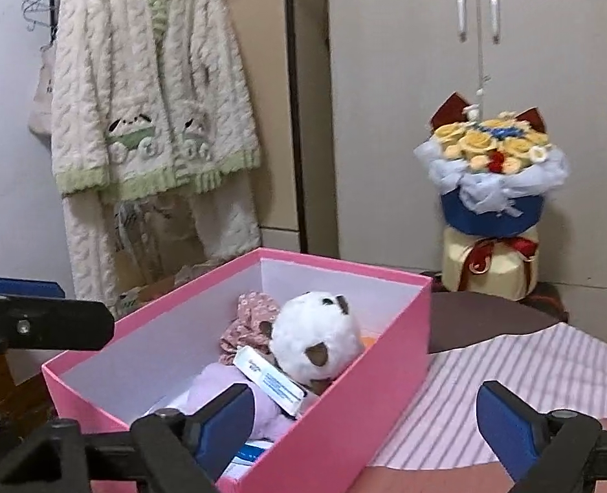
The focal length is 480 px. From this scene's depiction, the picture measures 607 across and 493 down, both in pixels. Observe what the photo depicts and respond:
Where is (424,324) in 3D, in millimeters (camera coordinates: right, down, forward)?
(112, 72, 432)

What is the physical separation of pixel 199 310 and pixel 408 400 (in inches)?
8.61

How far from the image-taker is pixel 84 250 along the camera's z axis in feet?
3.484

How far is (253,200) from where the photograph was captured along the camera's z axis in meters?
1.436

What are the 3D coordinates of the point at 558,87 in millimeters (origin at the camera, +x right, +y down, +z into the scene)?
(519, -345, 867)

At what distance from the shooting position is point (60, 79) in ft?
3.034

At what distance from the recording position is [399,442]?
376mm

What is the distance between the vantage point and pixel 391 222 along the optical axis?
44.79 inches

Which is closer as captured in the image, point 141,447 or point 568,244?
point 141,447

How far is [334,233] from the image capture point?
1410 mm

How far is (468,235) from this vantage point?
865 millimetres

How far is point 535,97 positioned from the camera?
89.8 cm

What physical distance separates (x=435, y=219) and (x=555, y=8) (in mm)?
559

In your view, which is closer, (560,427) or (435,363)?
(560,427)

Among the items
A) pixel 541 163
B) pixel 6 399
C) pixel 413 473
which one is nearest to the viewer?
pixel 413 473

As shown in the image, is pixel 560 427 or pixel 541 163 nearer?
pixel 560 427

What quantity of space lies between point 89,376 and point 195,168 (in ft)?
2.918

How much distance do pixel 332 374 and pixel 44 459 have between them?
0.306 meters

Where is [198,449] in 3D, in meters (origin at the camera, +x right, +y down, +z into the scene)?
(-0.024, 0.044, 0.098)

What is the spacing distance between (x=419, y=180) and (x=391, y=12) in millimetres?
396

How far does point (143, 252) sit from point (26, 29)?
2.950 feet

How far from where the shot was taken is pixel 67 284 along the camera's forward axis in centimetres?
160.2

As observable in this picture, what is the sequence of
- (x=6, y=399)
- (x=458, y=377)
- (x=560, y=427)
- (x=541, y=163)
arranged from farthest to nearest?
(x=6, y=399) > (x=541, y=163) > (x=458, y=377) > (x=560, y=427)
